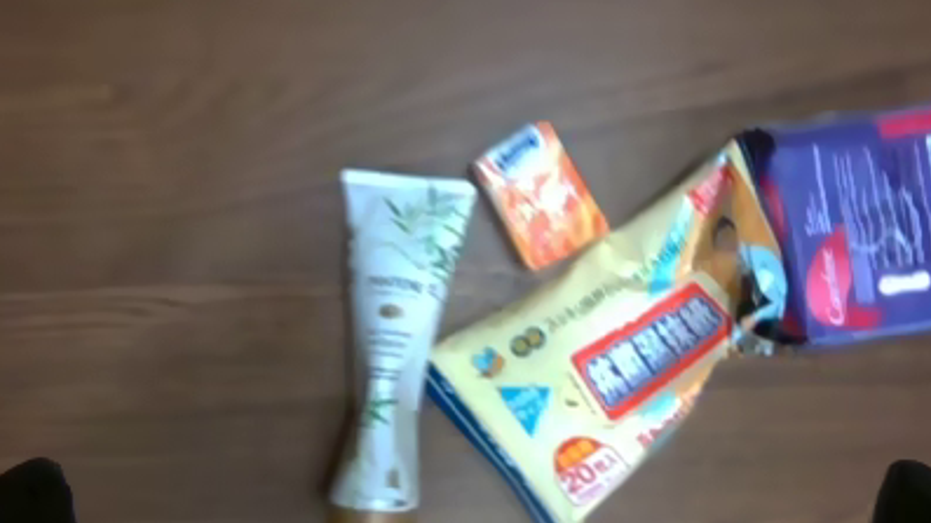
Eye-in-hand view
Planning a pinch grasp on the orange box located at x=531, y=181: how wide is it? Tell me briefly.
Answer: Close to 2.0 inches.
